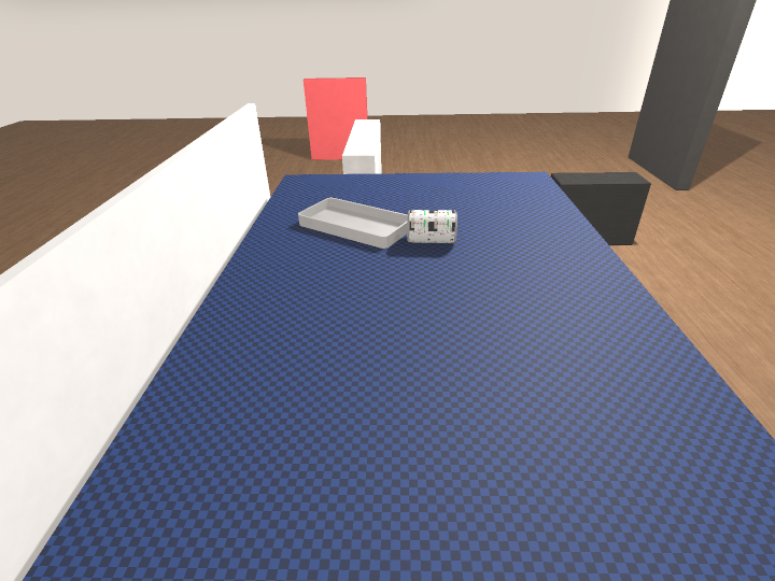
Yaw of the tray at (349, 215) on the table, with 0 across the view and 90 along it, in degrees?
32°

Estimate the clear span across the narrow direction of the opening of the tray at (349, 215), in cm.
13 cm

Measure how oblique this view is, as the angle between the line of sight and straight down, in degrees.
57°

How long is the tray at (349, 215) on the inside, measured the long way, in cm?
26 cm

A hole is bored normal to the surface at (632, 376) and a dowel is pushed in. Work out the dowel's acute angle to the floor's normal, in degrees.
0°

